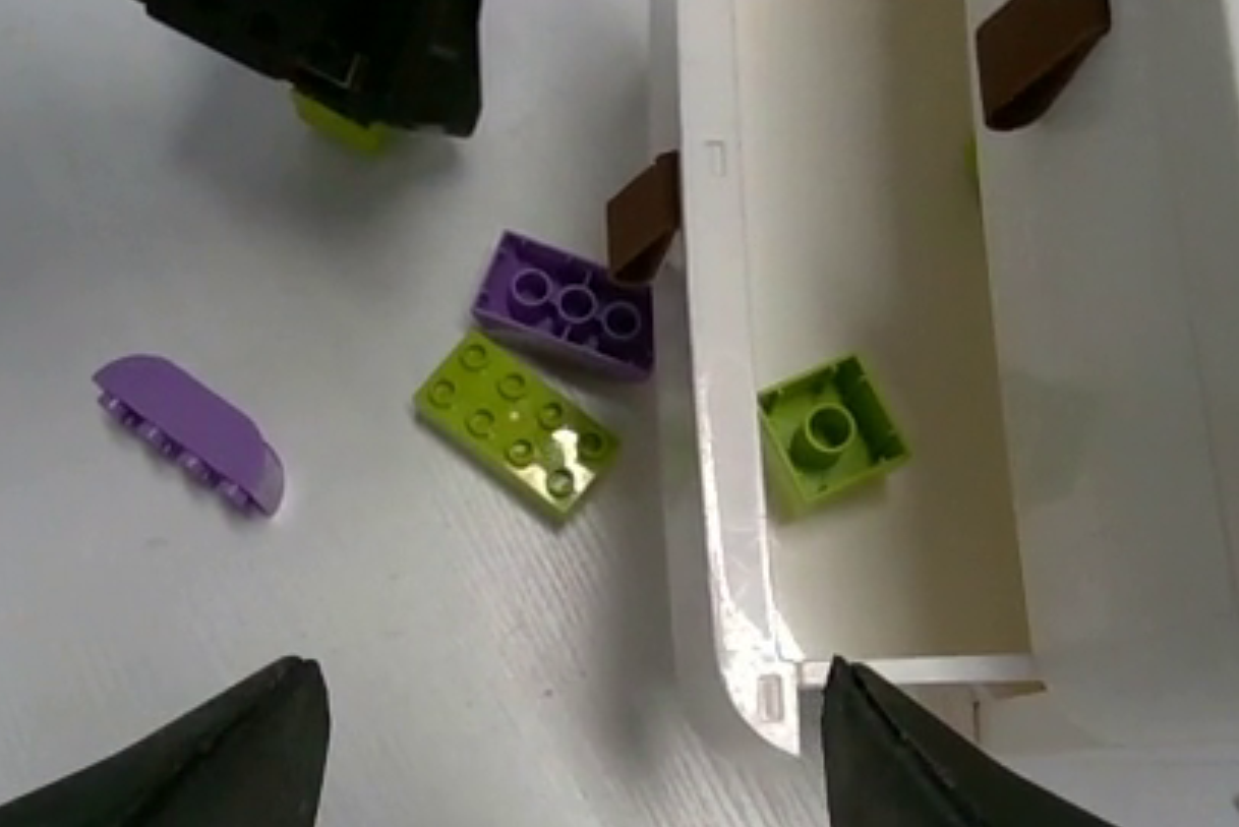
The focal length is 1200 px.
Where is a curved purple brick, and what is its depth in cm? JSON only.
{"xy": [205, 425], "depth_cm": 37.1}
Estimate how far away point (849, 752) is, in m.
0.138
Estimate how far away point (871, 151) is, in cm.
35.0
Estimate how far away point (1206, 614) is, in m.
0.184
